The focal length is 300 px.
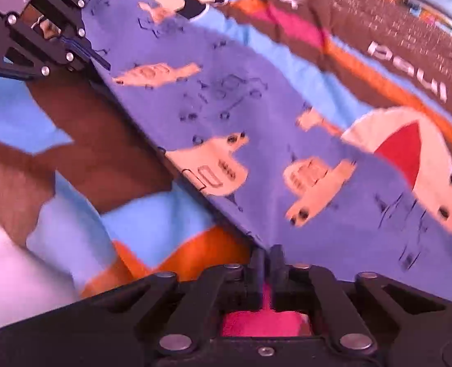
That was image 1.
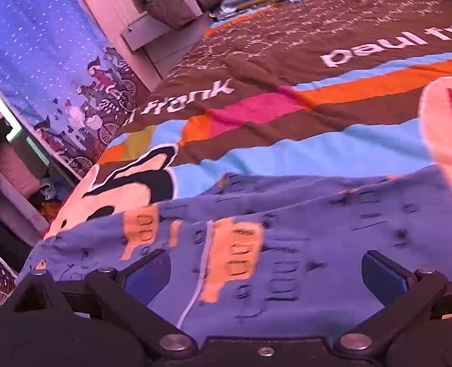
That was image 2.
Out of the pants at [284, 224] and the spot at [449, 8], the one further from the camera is the spot at [449, 8].
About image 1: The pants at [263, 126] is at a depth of 23.0 cm.
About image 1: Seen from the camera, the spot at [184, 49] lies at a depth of 29.3 cm.
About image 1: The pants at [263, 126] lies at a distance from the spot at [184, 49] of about 13.3 cm.
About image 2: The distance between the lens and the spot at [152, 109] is 62.3 cm.
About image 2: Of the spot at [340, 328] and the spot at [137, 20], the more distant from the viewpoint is the spot at [137, 20].
